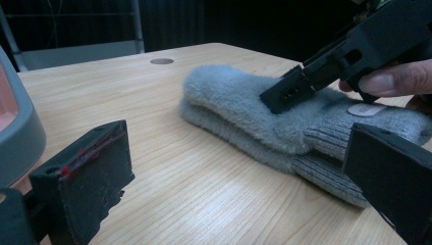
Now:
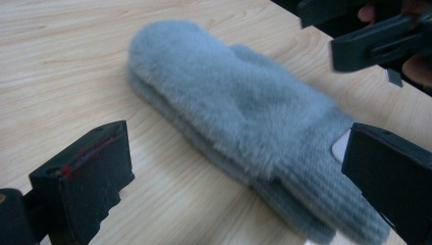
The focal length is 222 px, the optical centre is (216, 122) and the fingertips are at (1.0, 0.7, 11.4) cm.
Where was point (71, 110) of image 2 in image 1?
[143, 135]
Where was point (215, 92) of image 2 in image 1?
[251, 95]
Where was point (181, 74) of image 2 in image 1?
[224, 87]
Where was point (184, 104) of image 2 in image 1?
[229, 107]
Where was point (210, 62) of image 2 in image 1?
[244, 77]
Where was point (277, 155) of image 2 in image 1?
[304, 124]
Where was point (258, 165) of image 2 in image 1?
[292, 138]
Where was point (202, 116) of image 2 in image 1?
[244, 112]
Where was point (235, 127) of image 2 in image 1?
[271, 118]
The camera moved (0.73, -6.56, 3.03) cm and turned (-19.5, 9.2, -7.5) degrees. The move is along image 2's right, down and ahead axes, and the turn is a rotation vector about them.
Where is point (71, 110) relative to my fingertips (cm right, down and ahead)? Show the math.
Match in image 1: (143, 135)
Lens distortion: small
Without the rotation = (143, 135) rotated by (19.5, -9.2, 7.5) degrees = (100, 42)
Shift in y = 42 − 110 = -68 px
Pixels from centre = 42 − 122 = -80 px
Depth = (focal length × move down − pixels from centre × move ahead) / shift = (222 × (-6.56) − (-80) × 3.03) / (-68) = (-1456.32 − (-242.4)) / (-68) = -1213.92 / (-68) = 17.9 cm
Right of the camera = (x − centre x) × depth / focal length = (71 − 216) × 17.9 / 222 = -11.7 cm
Down from the camera = (y − centre y) × depth / focal length = (110 − 122) × 17.9 / 222 = -1.0 cm
Offset = (right, down, depth) − fingertips = (-11.7, -1.0, 17.9) − (1.0, 0.7, 11.4) = (-12.7, -1.7, 6.5) cm
Between the fingers? no
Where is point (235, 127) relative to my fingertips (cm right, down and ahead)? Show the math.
Match in image 1: (271, 118)
Lens distortion: small
Without the rotation = (271, 118) rotated by (19.5, -9.2, 7.5) degrees = (241, 46)
Shift in y = 46 − 127 = -81 px
Pixels from centre = 46 − 122 = -76 px
Depth = (focal length × move down − pixels from centre × move ahead) / shift = (222 × (-6.56) − (-76) × 3.03) / (-81) = (-1456.32 − (-230.28)) / (-81) = -1226.04 / (-81) = 15.1 cm
Right of the camera = (x − centre x) × depth / focal length = (235 − 216) × 15.1 / 222 = 1.3 cm
Down from the camera = (y − centre y) × depth / focal length = (127 − 122) × 15.1 / 222 = 0.3 cm
Offset = (right, down, depth) − fingertips = (1.3, 0.3, 15.1) − (1.0, 0.7, 11.4) = (0.3, -0.4, 3.7) cm
Between the fingers? no
